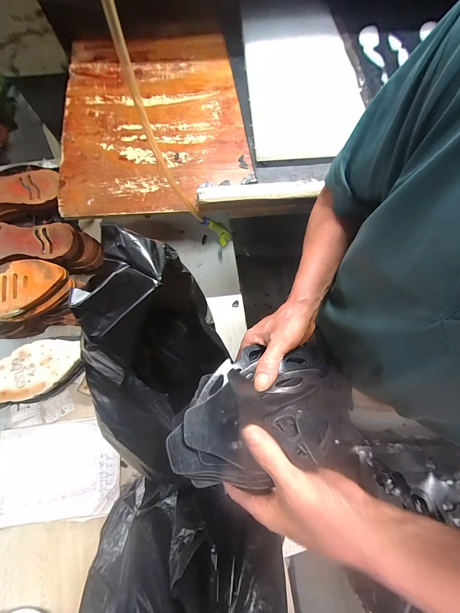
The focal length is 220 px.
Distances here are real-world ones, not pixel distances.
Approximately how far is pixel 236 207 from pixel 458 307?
38.1 centimetres

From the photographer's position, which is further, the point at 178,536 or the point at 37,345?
the point at 37,345

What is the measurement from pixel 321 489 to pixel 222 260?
1.785ft

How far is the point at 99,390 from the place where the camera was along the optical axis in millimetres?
302

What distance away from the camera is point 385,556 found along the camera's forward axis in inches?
6.45

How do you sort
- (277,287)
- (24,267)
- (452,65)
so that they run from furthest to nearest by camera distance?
(277,287), (24,267), (452,65)

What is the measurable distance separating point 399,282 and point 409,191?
3.07 inches

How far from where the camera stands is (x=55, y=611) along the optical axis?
1.482 ft

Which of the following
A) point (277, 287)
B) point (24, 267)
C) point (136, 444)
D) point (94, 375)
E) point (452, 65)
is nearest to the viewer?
point (452, 65)

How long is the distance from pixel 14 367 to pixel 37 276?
190 mm

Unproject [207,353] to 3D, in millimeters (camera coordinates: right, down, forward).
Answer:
(-50, 104, 500)

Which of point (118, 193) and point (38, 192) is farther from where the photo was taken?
point (38, 192)

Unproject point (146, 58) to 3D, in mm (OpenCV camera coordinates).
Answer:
(-208, -621, 559)

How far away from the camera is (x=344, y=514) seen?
169mm

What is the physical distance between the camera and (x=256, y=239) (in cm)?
131.8

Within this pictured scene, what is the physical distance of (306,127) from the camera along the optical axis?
0.80 metres

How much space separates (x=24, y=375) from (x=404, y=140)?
2.251ft

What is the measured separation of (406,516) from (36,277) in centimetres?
63.8

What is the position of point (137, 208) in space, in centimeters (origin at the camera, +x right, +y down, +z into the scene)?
(-18.3, -19.5, 44.4)

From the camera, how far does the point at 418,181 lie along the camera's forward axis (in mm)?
184

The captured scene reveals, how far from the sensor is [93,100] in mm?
499

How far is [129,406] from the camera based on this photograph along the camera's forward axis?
1.013 feet

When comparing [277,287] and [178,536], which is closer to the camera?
[178,536]
